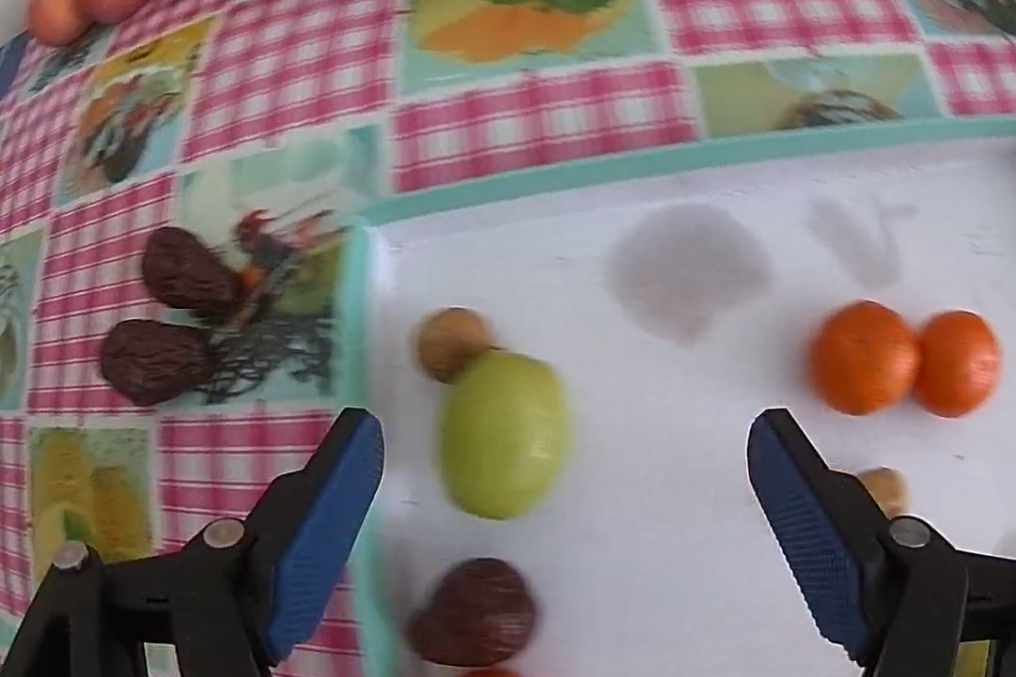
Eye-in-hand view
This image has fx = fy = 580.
Question: Suppose the robot is aiming for the green fruit located at (504, 426) but is positioned above the orange fruit located at (864, 350) by mistake. To fix this, should it move right or left?
Answer: Left.

Question: If this photo were rotated 90 degrees counterclockwise, would the green fruit located at (504, 426) end up below or above the orange fruit located at (864, 350)?
Answer: Below.

